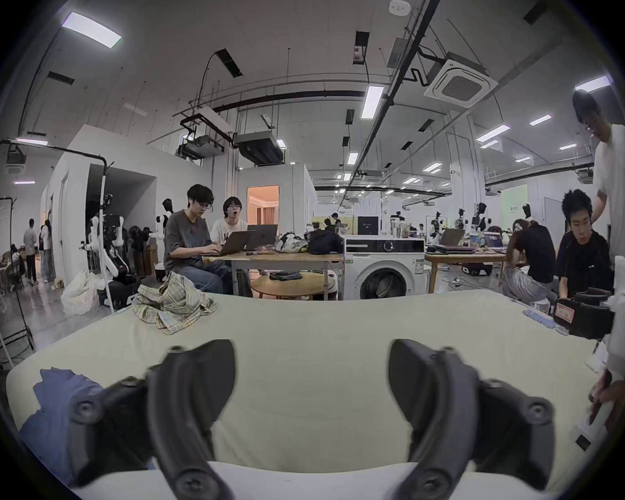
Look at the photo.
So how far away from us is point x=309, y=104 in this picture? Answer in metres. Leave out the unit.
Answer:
4.92
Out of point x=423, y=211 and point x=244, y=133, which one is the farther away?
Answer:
point x=423, y=211
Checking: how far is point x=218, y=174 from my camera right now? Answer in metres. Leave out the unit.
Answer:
5.30
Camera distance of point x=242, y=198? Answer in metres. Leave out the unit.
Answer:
5.94
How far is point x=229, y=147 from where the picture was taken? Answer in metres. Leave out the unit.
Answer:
5.21
